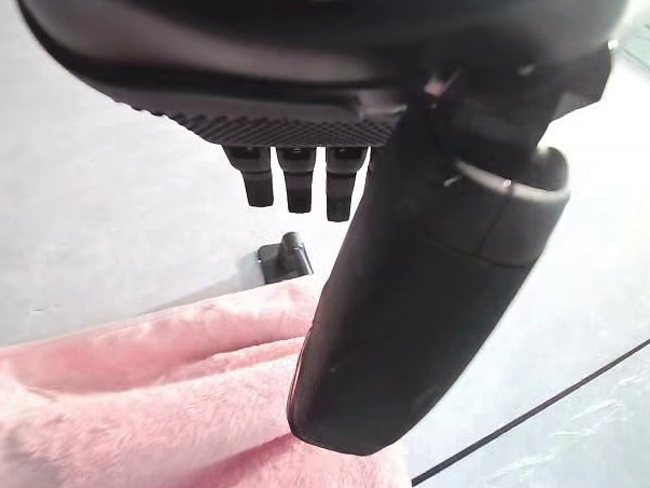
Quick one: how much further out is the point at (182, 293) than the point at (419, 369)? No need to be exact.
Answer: Approximately 321 mm.
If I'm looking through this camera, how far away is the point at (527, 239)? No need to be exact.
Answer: Maybe 58 mm.
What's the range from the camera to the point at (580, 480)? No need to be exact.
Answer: Around 350 mm.
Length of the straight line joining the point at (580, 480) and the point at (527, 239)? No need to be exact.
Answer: The distance is about 468 mm.
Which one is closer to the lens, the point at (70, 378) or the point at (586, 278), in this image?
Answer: The point at (70, 378), it seems.
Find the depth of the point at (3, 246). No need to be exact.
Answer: About 371 mm.
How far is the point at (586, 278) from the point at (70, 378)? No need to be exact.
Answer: Roughly 649 mm in a straight line.
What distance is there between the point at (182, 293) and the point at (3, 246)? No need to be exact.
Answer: Around 207 mm.
